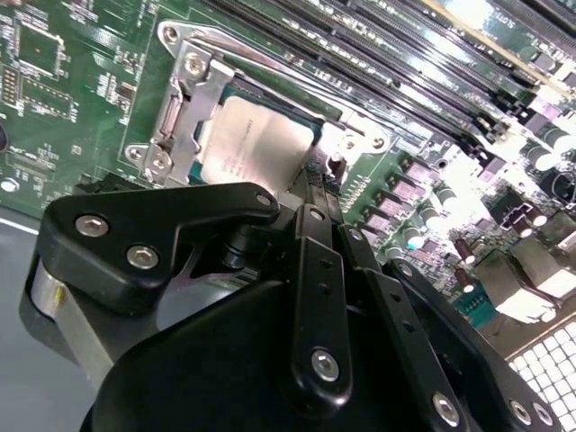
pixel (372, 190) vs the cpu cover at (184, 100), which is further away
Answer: Pixel (372, 190).
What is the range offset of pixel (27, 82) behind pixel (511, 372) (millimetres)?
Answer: 58 mm.
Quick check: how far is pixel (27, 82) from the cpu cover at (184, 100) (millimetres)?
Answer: 67 mm.
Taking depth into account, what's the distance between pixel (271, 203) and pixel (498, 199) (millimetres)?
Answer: 121 mm.
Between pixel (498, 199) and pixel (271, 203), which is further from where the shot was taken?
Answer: Pixel (498, 199).
